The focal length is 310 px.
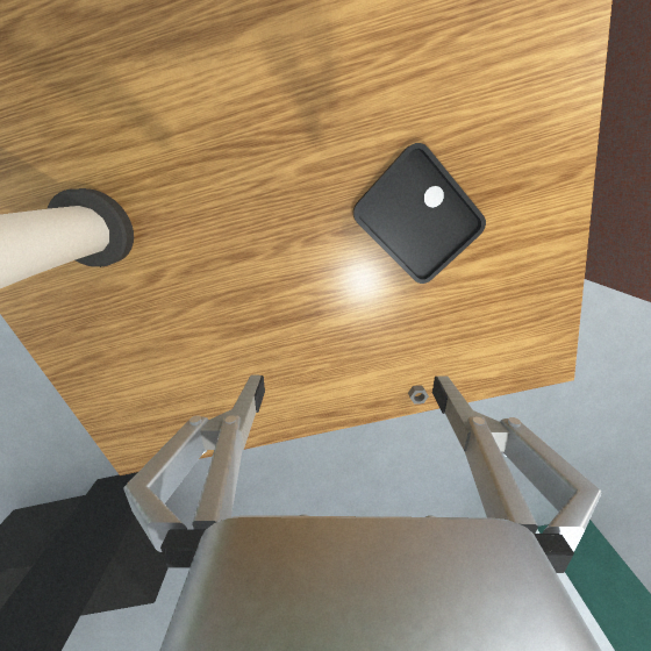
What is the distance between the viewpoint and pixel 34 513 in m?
1.473

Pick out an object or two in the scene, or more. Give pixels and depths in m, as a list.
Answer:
- nut [419, 398]: 0.502 m
- coin [434, 197]: 0.379 m
- tray [415, 222]: 0.393 m

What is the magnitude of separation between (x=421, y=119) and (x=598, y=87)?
0.633ft

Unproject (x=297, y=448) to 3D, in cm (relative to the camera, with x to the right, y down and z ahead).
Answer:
(-12.9, 55.4, 141.5)

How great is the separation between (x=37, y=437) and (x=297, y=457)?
3.679 ft

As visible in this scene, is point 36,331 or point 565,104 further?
point 36,331

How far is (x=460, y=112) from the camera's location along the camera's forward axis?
0.348 meters

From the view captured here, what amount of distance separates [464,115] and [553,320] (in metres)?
0.308

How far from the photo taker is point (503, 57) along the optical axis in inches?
12.96

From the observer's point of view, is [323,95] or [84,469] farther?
[84,469]

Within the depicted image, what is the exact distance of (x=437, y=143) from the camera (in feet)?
1.182

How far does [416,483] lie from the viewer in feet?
5.013

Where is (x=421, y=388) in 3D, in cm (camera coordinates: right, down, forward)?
(15.0, 9.9, 49.0)

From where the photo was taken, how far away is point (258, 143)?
1.167 ft

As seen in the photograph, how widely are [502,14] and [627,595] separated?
84.74 inches

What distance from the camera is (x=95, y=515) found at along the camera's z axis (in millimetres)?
1265

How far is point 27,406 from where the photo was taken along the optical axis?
1.284 metres

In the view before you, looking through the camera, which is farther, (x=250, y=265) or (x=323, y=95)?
(x=250, y=265)
